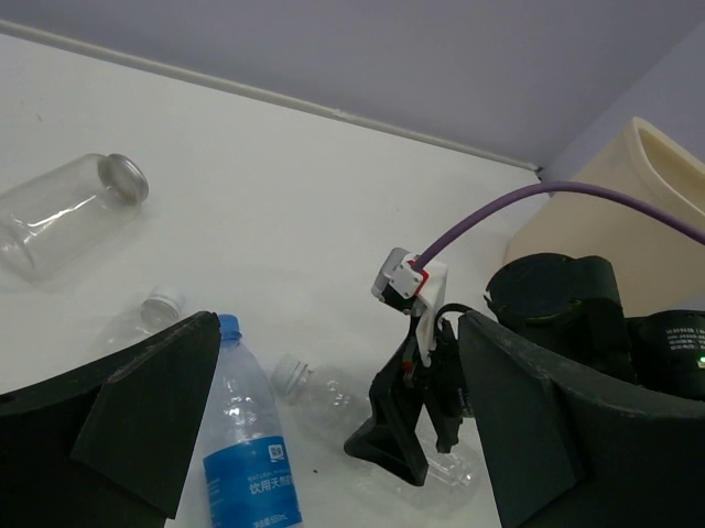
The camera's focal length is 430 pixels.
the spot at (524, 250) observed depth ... 65 centimetres
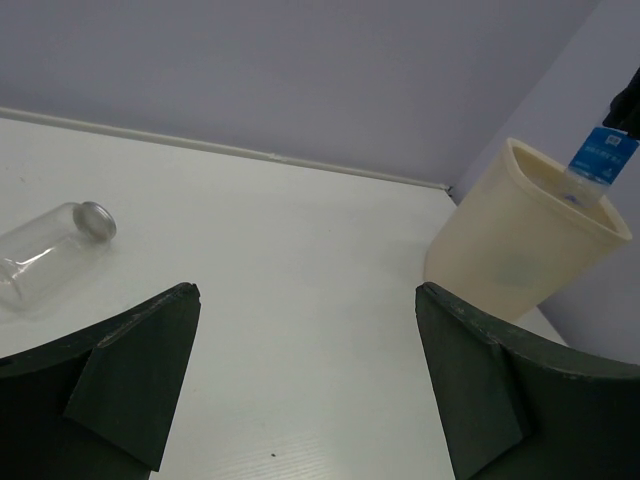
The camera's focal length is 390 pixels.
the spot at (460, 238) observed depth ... 65 centimetres
